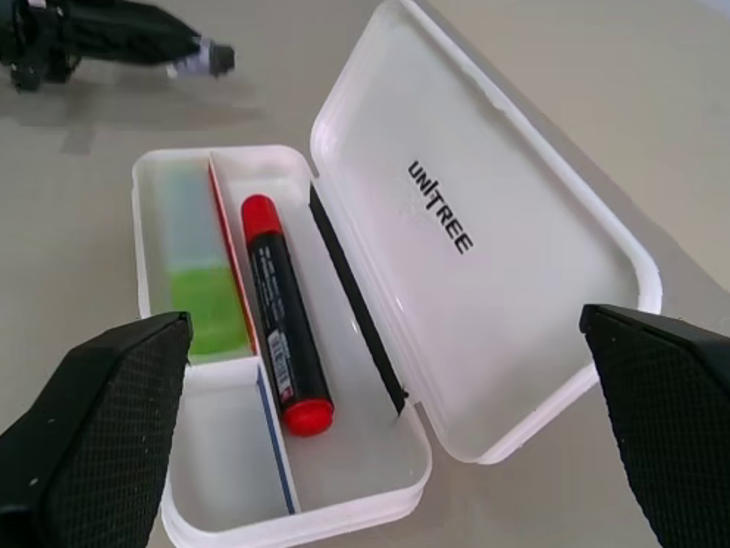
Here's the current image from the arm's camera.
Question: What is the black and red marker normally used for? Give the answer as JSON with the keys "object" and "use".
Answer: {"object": "marker", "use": "writing or drawing"}

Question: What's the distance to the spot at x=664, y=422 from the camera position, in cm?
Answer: 7.9

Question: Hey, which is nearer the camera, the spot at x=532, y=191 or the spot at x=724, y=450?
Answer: spot at x=724, y=450

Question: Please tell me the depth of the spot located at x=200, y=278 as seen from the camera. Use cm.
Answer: 22.4

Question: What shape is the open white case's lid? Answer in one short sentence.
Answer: The lid is a rectangle with rounded corners.

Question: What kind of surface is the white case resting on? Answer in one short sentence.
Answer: It is resting on a plain, greyish flat surface.

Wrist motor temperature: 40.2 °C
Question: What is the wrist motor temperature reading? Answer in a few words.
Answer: 40.2 °C

